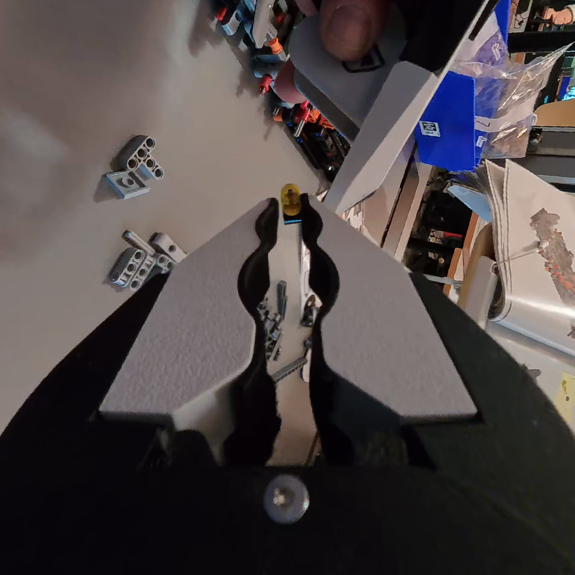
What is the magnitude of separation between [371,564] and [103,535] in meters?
0.03

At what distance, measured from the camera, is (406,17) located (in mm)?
117

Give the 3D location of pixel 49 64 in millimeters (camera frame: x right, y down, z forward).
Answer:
(-105, -99, 154)

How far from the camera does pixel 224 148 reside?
26.0 cm

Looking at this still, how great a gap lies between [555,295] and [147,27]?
498 millimetres

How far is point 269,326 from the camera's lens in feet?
1.26

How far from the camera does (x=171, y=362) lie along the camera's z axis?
7.4cm

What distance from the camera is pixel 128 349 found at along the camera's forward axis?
7.6cm

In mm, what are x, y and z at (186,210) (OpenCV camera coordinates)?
(-68, -54, 248)

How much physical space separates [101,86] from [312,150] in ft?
0.68

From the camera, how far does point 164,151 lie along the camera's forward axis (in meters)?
0.22

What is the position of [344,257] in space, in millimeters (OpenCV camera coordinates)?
(15, -9, 100)

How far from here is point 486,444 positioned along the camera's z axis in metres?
0.06

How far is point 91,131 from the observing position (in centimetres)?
18.0

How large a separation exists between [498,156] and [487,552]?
0.73 meters

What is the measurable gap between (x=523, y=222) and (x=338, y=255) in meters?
0.47

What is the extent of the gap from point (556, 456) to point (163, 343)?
6.9 centimetres

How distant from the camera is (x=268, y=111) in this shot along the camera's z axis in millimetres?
287
